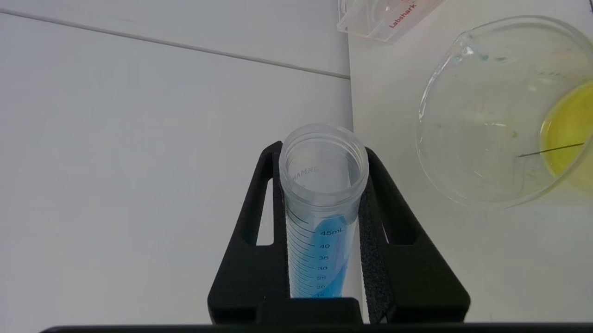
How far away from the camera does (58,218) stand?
30.7cm

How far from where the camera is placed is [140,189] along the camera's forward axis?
33.6cm

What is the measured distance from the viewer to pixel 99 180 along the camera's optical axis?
1.068ft

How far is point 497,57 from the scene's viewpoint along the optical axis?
147 mm

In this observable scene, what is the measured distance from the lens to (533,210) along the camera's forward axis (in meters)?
0.213

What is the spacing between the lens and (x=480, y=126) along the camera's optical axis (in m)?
0.172

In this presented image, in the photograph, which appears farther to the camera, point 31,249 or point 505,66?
point 31,249

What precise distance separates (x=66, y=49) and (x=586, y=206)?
1.612 ft

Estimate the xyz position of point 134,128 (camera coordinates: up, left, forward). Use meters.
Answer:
(0.041, 0.185, 0.346)

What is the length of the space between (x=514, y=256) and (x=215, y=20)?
0.418m

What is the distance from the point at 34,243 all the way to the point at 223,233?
185mm

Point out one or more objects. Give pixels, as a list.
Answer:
- test tube (322, 207)
- beaker (500, 116)

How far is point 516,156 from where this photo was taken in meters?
0.196

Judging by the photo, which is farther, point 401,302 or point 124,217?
point 124,217

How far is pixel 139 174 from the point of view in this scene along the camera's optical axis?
1.113 feet

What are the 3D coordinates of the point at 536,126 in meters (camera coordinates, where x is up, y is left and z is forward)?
(0.024, -0.157, 0.191)

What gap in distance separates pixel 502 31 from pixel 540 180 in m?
0.121

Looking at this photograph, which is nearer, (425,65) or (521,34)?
(521,34)
